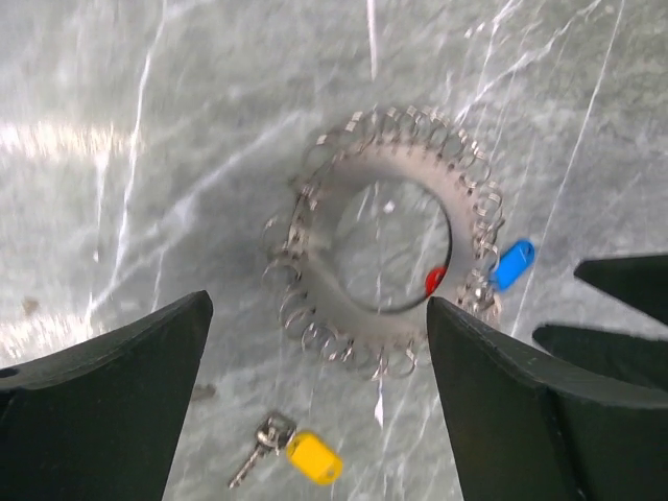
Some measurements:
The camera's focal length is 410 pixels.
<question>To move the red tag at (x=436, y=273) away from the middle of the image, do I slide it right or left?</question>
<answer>right</answer>
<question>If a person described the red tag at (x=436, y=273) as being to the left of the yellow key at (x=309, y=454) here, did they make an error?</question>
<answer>yes</answer>
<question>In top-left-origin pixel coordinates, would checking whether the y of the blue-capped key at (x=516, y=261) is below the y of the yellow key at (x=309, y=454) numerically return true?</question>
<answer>yes</answer>
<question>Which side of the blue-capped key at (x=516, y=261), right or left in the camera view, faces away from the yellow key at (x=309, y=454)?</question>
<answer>right</answer>
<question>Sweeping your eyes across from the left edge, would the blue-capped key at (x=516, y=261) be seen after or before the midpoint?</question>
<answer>after</answer>
